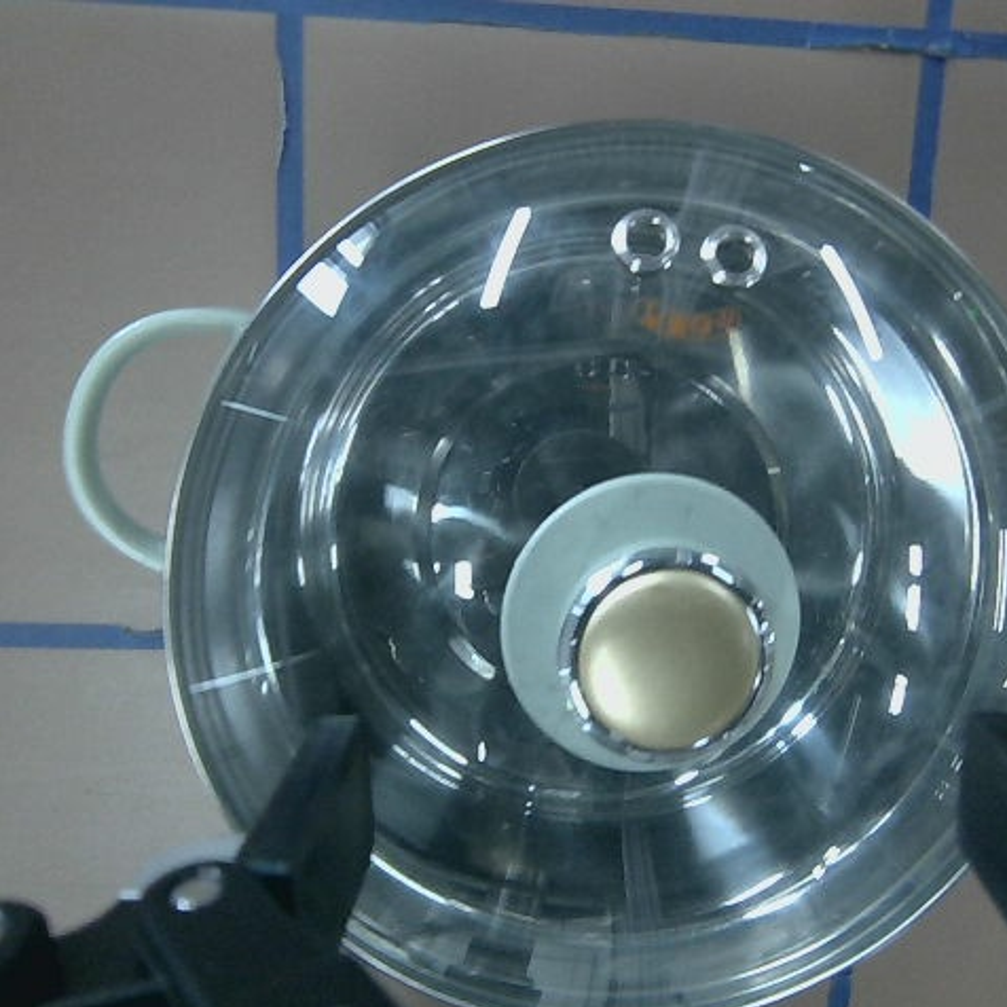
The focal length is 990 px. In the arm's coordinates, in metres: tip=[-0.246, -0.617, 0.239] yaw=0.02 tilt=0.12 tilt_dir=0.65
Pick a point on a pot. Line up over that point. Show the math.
Pot: at (688, 709)
Spot straight below the gripper: (633, 672)
Gap right in the image ≈ 0.011 m
Gap up in the image ≈ -0.007 m
Image right, in the arm's axes = (cos(yaw), sin(yaw)) = (cos(0.02), sin(0.02)) = (1.000, 0.020)
Image up, in the arm's axes = (-sin(yaw), cos(yaw)) = (-0.020, 1.000)
Move = gap right × image right + gap up × image up = 0.011 × (1.000, 0.020) + (-0.007) × (-0.020, 1.000) = (0.011, -0.007) m
Target = tip + move = (-0.246, -0.617) + (0.011, -0.007) = (-0.235, -0.624) m
Distance to move = √(0.011² + (-0.007)²) = 0.013 m
Already lined up (within 0.02 m)? 0.013 < 0.02, so yes
